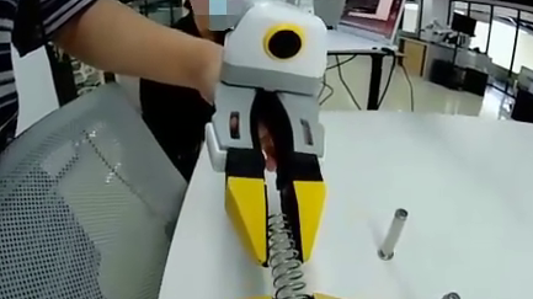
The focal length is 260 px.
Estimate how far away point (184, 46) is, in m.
0.235
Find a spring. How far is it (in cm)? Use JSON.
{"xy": [286, 265], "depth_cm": 12.9}
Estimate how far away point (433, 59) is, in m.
3.990
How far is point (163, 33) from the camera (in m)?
0.231
